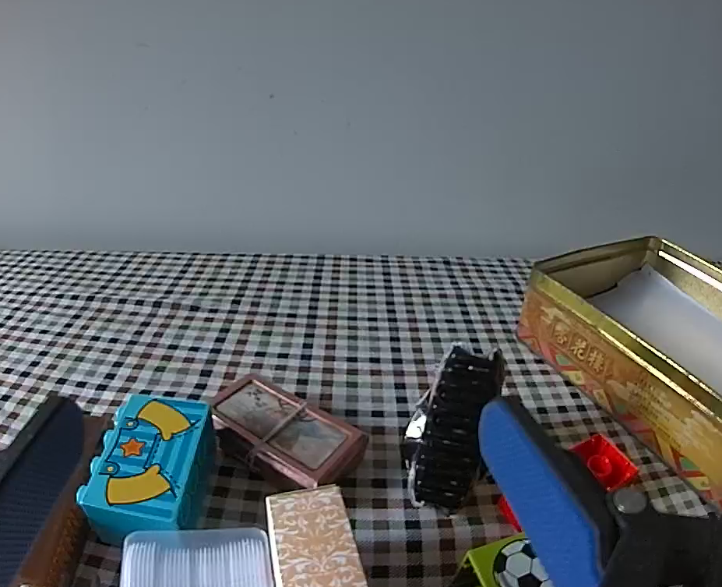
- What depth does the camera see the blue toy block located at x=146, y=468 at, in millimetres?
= 159
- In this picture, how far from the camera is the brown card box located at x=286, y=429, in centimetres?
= 21
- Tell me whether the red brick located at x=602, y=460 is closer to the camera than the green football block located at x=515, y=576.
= no
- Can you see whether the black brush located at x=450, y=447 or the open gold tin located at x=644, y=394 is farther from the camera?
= open gold tin
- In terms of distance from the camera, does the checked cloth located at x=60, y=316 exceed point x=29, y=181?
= no
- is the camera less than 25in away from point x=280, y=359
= yes
